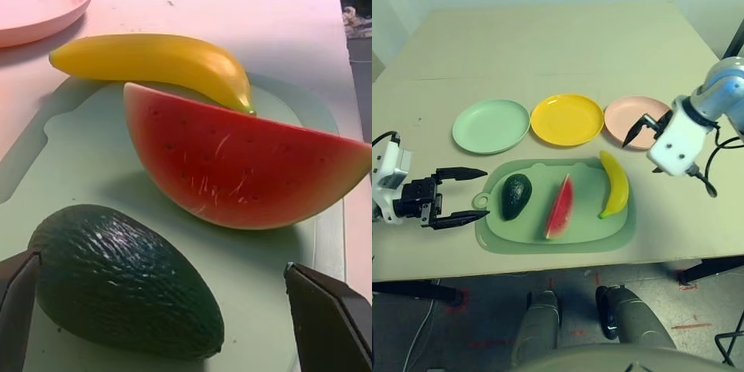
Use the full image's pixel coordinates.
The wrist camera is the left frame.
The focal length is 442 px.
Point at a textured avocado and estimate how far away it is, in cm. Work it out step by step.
Position in the image: (125, 280)
Opposite edges: (30, 239), (223, 336)
Size in pixels = sqrt((223 - 30)^2 + (336 - 239)^2) = 216 px
True size ≈ 8.6 cm
Distance = focal length * true size / size in pixels = 442 * 8.6 / 216 = 17.6 cm
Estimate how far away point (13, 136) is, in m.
0.311
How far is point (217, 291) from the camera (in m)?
0.218
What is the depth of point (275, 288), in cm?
22.0
